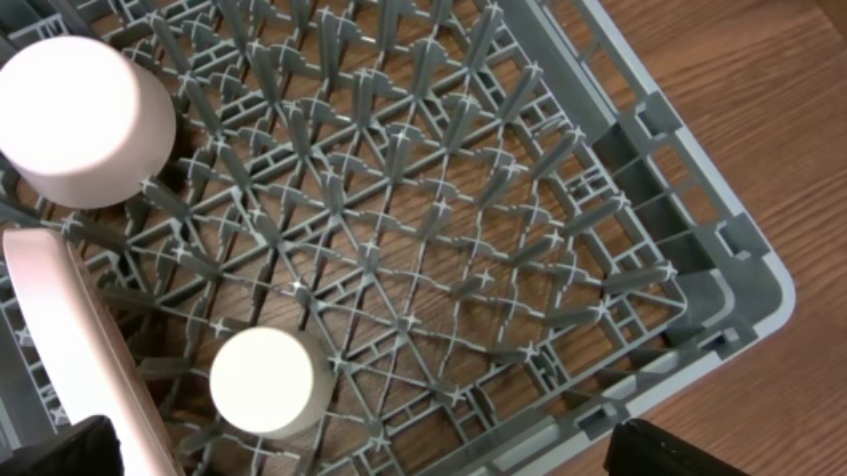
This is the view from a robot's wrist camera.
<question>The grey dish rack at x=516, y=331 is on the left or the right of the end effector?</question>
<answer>Right</answer>
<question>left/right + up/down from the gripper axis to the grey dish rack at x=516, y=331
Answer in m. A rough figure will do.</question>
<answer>0.11 metres to the right, 0.14 metres down</answer>
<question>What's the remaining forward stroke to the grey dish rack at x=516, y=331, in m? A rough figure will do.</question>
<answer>0.27 metres</answer>
